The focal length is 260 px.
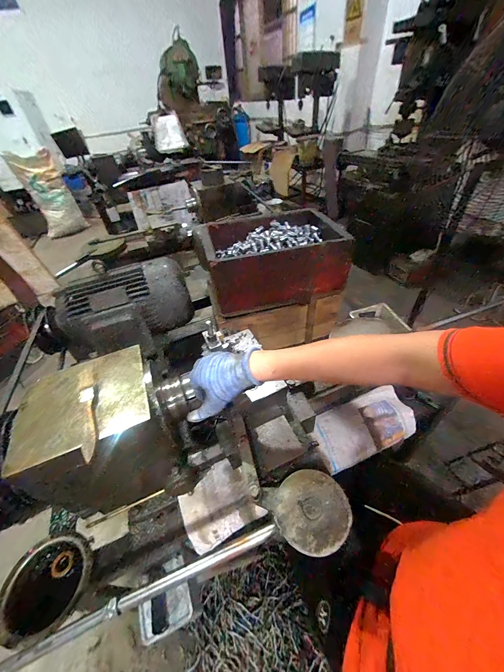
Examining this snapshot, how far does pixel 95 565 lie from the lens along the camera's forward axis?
46.3 centimetres

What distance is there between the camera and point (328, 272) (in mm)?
682

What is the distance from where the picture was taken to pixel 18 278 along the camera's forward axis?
2.408 ft

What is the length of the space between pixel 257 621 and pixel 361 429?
0.762m

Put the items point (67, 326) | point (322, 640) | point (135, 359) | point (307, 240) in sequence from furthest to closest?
1. point (322, 640)
2. point (307, 240)
3. point (67, 326)
4. point (135, 359)

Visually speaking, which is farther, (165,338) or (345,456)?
(165,338)

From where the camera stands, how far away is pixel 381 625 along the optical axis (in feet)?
1.193

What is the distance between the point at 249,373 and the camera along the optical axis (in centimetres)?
36.8

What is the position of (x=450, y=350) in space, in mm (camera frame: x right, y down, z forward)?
(222, 16, 294)

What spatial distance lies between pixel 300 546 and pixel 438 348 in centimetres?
29.9

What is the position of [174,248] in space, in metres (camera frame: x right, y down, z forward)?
(-0.352, -0.395, 1.186)

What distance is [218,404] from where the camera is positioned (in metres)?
0.375

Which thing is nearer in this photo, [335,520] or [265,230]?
[335,520]

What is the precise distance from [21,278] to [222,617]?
3.973ft

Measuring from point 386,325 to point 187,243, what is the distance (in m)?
0.921

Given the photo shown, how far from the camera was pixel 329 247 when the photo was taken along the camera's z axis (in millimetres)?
625

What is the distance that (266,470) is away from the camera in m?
0.418

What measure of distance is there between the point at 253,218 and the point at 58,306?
55.6 cm

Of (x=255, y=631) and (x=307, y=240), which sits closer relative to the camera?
(x=307, y=240)

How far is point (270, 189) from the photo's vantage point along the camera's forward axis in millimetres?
1261

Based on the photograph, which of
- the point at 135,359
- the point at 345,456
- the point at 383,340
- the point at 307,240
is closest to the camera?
the point at 383,340

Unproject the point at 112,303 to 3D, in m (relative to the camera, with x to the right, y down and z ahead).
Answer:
(-0.331, -0.078, 0.623)

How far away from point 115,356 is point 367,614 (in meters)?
0.537
